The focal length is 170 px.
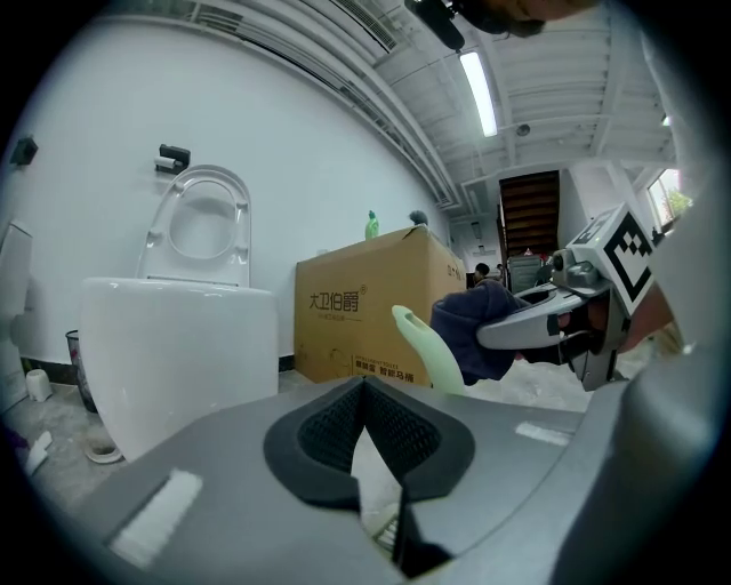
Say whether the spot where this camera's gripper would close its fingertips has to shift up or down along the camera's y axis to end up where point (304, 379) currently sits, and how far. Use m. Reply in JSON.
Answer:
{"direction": "down", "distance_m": 0.417}

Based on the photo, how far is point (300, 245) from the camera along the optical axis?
1.026 metres

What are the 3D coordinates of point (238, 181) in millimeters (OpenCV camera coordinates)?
(-523, -457, 548)

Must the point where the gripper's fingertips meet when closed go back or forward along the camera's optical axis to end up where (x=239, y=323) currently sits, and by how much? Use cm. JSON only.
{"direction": "forward", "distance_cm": 4.8}

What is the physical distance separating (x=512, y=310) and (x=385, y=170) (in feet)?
7.421

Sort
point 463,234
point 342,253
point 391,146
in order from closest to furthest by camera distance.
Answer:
point 342,253 < point 391,146 < point 463,234

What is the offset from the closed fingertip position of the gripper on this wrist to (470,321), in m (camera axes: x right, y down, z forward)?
(0.089, -0.025, 0.032)

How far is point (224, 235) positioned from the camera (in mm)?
523

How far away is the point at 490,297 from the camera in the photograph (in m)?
0.136

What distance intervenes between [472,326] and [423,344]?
0.209ft

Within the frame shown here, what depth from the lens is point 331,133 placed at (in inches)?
47.89

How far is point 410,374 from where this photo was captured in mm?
465

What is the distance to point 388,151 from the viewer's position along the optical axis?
194.4cm

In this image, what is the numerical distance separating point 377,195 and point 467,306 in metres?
1.836

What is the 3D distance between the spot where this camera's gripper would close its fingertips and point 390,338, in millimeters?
423

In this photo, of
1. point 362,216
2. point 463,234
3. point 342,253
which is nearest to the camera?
point 342,253

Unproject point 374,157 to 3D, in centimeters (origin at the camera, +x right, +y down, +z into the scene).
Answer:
(11.5, -153.8, 168.2)

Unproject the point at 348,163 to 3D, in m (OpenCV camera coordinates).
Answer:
(-0.139, -1.172, 1.373)

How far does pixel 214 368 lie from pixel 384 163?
240.3 centimetres

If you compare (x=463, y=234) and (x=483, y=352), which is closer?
(x=483, y=352)

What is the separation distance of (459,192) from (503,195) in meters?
0.907

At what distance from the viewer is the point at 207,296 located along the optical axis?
0.410 feet

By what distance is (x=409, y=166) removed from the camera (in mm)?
2392

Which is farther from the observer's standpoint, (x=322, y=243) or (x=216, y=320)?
(x=322, y=243)

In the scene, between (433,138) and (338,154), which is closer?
(338,154)

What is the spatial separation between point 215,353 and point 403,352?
0.455m

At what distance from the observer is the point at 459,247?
4562 millimetres
